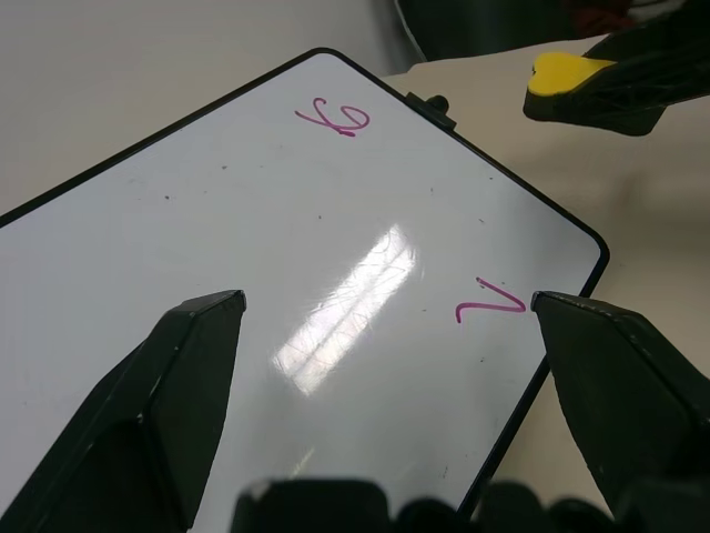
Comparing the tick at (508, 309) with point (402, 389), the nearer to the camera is point (402, 389).
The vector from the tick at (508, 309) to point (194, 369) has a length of 151mm.
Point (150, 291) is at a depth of 162mm.
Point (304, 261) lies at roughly 184mm from the camera.
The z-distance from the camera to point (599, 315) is 79mm.
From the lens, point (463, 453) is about 155mm away.
